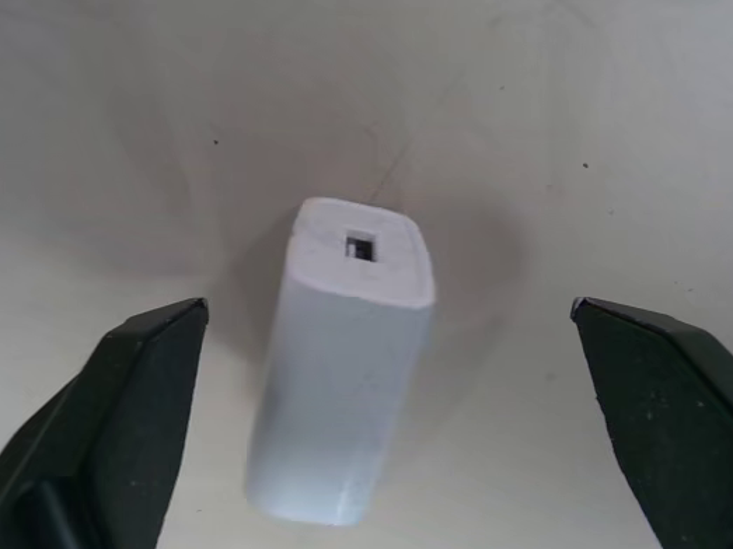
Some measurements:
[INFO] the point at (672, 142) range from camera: 104 mm
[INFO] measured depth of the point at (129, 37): 87 mm
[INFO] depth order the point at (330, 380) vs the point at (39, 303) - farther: the point at (39, 303)
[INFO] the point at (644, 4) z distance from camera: 93 mm
